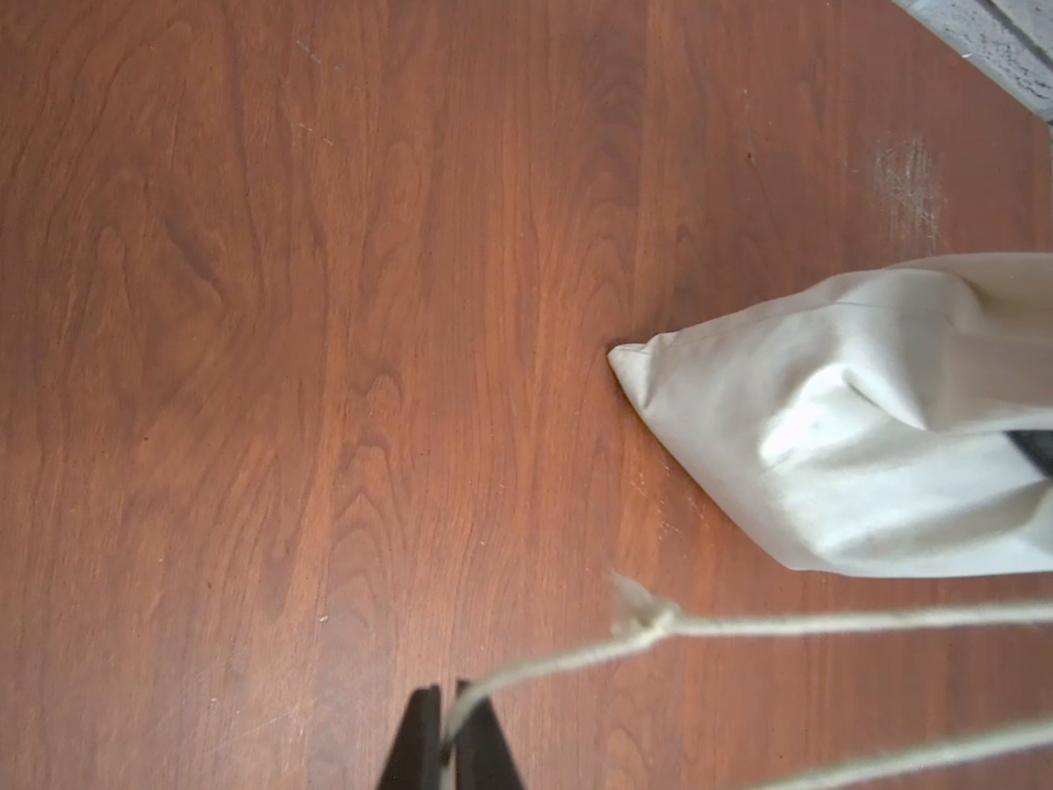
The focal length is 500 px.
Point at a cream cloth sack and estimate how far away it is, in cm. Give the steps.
Position in the image: (836, 404)
Opposite edges: (889, 268), (903, 576)
Size in the image = √((903 − 889)² + (576 − 268)²) = 308 px
Actual size ≈ 12.6 cm
Depth = focal length × actual size / size in the image = 500 × 12.6 / 308 = 20.5 cm
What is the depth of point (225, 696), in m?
0.211
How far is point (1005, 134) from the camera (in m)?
0.519
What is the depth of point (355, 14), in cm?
25.0
